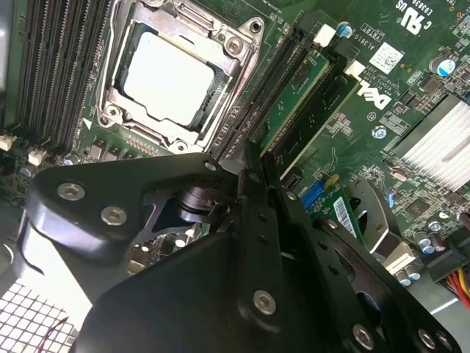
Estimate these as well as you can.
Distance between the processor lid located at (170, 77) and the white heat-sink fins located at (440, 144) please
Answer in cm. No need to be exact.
Approximately 15cm.

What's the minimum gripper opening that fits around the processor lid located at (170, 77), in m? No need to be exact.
That'd be about 0.04m.

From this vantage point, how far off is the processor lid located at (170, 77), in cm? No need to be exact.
It's about 16cm away.

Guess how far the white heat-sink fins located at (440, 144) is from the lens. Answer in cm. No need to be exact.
16cm or so.

